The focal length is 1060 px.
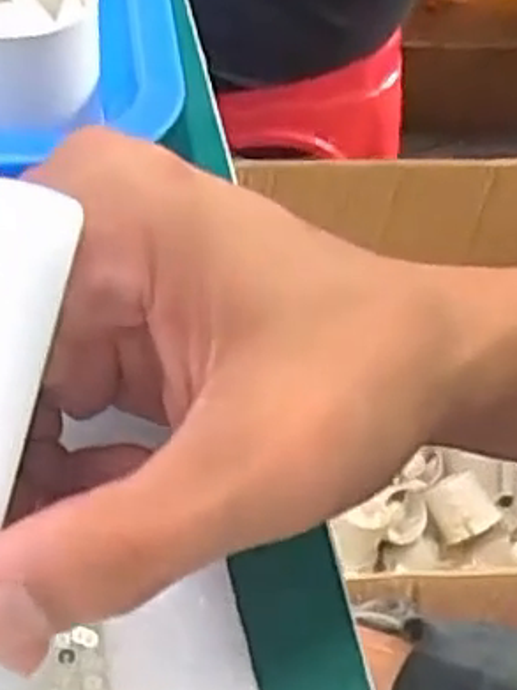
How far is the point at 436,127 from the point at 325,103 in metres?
0.823

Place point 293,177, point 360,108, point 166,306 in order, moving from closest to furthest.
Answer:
point 166,306
point 293,177
point 360,108

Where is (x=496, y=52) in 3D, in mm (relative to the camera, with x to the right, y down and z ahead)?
(314, -388, 1506)

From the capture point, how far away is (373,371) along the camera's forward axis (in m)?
0.196

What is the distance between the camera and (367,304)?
207mm

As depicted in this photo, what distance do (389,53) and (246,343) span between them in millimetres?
784

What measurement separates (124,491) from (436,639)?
14.09 inches

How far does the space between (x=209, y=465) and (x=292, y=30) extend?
0.705 meters

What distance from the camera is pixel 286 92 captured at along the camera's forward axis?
87.0cm

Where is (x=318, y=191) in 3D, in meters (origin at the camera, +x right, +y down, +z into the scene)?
(0.045, -0.117, 0.843)

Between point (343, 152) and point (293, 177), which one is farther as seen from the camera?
point (343, 152)

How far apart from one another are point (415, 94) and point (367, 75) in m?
0.715

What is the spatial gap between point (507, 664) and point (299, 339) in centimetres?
33.7

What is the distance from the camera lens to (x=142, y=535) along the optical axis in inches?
6.56

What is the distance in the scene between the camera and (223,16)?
79.7 cm

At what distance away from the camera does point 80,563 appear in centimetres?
16.4

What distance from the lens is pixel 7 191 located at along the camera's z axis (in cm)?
16.3

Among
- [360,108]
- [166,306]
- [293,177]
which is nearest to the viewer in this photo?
[166,306]

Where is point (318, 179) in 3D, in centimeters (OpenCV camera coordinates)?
(4.4, -12.5, 83.6)

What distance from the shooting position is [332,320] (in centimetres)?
19.8

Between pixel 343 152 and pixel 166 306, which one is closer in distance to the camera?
pixel 166 306

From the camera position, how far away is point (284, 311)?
0.628ft
